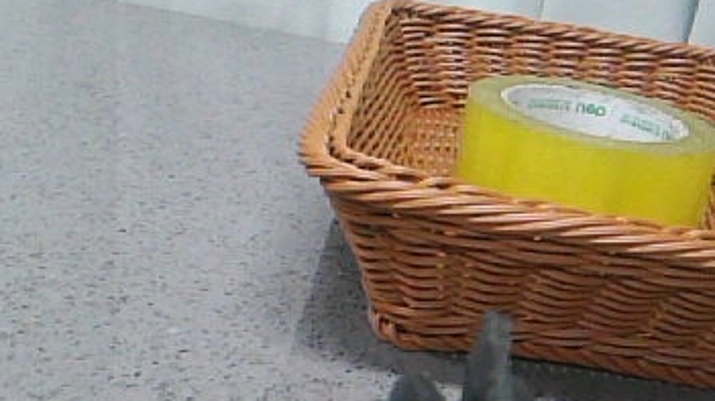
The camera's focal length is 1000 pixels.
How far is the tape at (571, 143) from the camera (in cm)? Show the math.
Actual size ≈ 10.3 cm
Edges: (466, 122), (713, 172)
Apparent size = √((713 − 466)² + (172 − 122)²) = 252 px
Depth = focal length × actual size / apparent size = 1000 × 10.3 / 252 = 40.9 cm
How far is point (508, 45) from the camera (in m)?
0.60
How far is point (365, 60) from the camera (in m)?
0.43
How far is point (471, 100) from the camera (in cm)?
41.7
